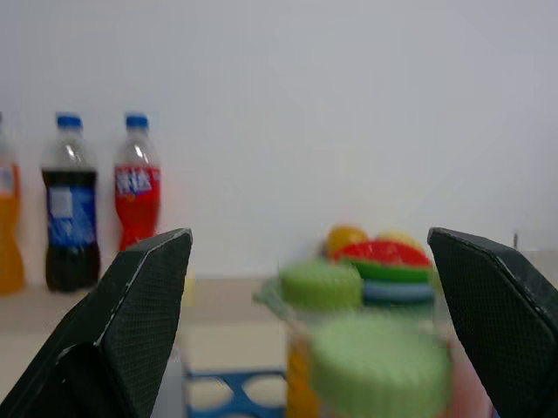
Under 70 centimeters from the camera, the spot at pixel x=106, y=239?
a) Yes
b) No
a)
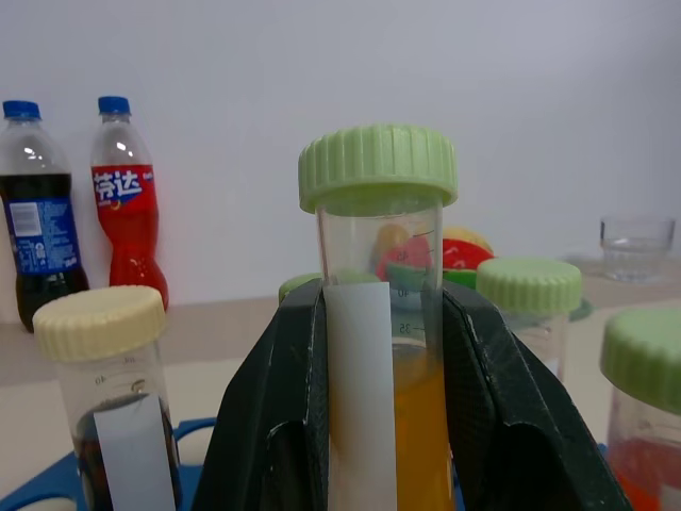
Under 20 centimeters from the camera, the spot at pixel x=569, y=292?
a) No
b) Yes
b)
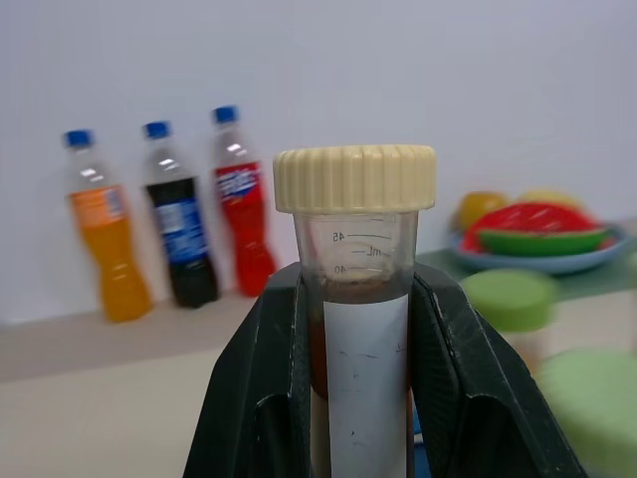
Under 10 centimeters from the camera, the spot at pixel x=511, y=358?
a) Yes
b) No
a)
